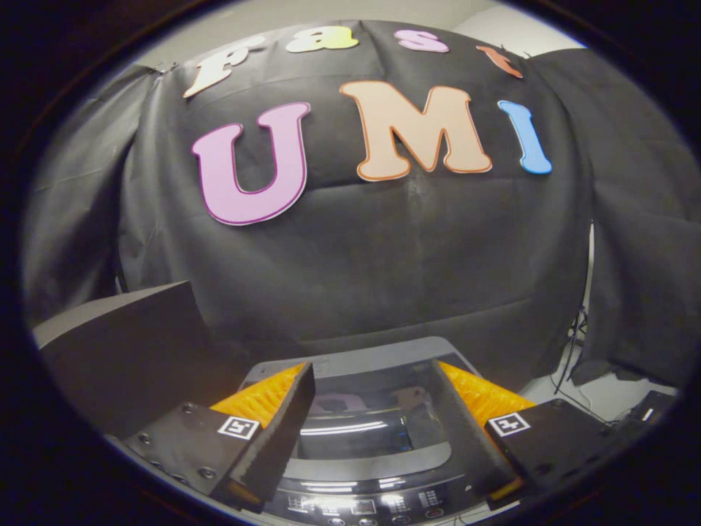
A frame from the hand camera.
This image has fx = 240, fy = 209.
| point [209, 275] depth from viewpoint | 19 in. |
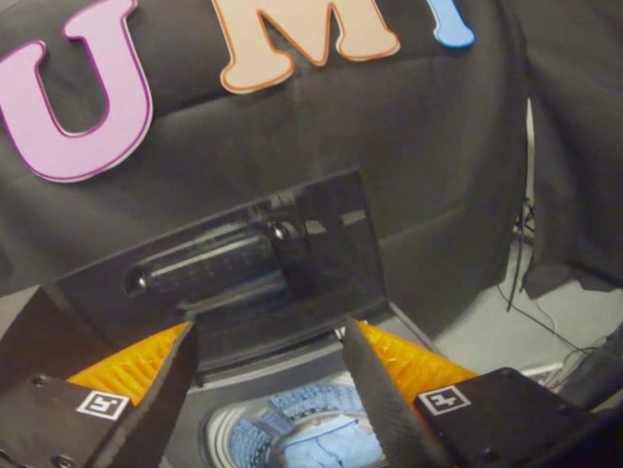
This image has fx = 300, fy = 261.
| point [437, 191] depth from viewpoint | 23 in. |
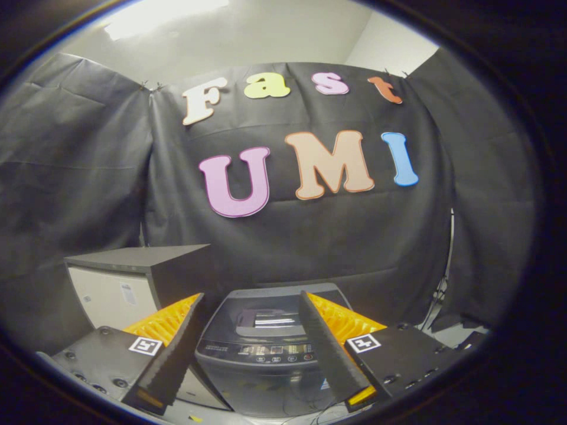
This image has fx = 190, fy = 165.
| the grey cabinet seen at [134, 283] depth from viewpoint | 10 in. |
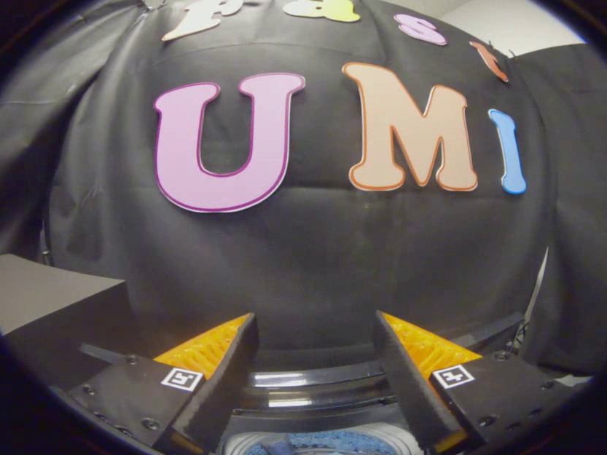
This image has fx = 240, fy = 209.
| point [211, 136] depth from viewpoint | 15 in. |
